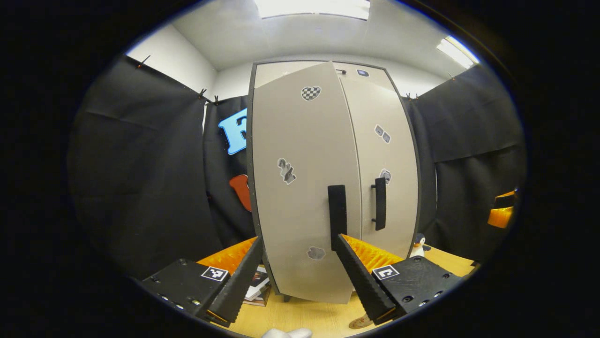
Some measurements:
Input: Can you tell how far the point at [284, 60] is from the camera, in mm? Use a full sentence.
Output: From the lens, the point at [284, 60] is about 375 mm away.
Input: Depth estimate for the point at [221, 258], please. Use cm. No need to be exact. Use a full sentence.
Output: The point at [221, 258] is at a depth of 8 cm.
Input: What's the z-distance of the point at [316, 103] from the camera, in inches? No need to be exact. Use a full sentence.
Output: The estimated depth of the point at [316, 103] from the camera is 12 in.
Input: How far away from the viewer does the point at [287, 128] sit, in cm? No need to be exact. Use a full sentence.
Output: Seen from the camera, the point at [287, 128] lies at a depth of 33 cm.
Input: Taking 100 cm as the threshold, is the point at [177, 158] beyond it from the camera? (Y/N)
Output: N
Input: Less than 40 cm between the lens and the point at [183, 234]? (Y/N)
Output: N
